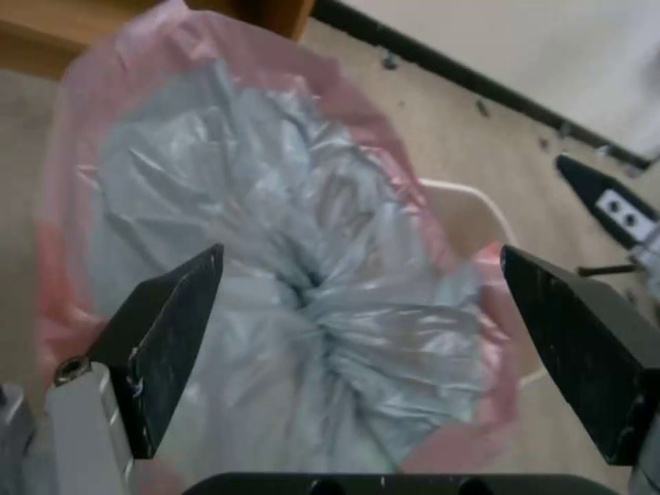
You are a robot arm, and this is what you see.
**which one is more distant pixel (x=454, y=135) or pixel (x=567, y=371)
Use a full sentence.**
From the camera's viewpoint, the farther of pixel (x=454, y=135) and pixel (x=567, y=371) is pixel (x=454, y=135).

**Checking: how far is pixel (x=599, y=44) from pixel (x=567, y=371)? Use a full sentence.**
The Euclidean distance from pixel (x=599, y=44) to pixel (x=567, y=371) measures 146.5 centimeters.

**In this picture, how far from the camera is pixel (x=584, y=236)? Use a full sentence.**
Pixel (x=584, y=236) sits 121.3 centimeters from the camera.

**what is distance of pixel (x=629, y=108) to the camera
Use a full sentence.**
The distance from the camera to pixel (x=629, y=108) comes out to 148.2 centimeters.

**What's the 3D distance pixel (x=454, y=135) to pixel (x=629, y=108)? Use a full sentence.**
The real-world distance between pixel (x=454, y=135) and pixel (x=629, y=108) is approximately 109.2 centimeters.

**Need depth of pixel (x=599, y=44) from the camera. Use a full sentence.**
Seen from the camera, pixel (x=599, y=44) lies at a depth of 114.7 centimeters.

